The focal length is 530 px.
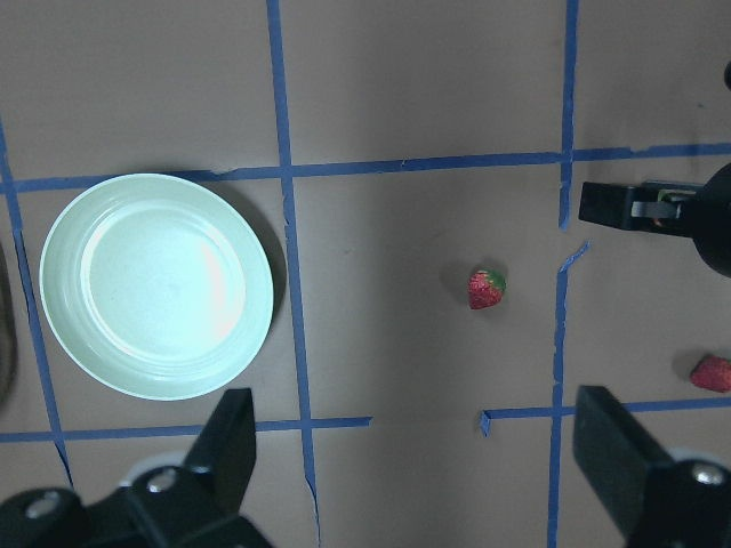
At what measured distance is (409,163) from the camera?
1.478 ft

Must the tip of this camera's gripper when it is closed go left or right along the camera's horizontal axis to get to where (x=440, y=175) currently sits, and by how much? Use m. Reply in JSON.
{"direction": "right", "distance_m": 0.044}

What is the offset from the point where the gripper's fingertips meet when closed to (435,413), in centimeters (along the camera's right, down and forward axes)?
(4.6, 9.6, 34.6)

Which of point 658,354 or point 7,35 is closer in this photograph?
point 7,35

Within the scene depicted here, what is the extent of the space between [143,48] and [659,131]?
0.43m

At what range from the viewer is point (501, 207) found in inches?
18.12

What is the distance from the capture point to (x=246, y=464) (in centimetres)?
13.6

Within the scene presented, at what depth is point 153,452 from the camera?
1.683 feet

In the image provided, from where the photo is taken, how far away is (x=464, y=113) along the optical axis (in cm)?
44.2

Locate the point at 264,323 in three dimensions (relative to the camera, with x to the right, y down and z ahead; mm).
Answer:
(-95, 45, 461)

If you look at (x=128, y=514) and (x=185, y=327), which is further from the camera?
(x=185, y=327)

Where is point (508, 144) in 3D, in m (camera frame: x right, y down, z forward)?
(0.112, -0.107, 0.448)

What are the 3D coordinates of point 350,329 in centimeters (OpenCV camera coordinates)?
(-2.2, 5.3, 48.5)

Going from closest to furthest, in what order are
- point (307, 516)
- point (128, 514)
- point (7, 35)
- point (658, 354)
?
point (128, 514), point (7, 35), point (658, 354), point (307, 516)

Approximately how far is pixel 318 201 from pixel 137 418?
0.883ft

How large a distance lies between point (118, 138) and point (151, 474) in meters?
0.41

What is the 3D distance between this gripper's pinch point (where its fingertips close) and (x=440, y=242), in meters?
0.32

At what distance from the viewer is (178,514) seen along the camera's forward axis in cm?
9.1

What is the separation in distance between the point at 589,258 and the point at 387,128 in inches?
8.31

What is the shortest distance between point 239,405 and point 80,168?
401 millimetres

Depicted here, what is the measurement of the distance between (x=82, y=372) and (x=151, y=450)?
0.321 ft

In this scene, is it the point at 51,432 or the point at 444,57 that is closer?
the point at 444,57

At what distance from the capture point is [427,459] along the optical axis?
0.52 metres

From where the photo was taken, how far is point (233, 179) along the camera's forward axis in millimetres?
452

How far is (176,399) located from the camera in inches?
18.58

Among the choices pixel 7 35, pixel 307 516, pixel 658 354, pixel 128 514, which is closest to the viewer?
pixel 128 514

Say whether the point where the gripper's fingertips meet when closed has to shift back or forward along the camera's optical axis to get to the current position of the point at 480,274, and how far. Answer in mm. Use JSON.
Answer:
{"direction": "forward", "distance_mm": 296}
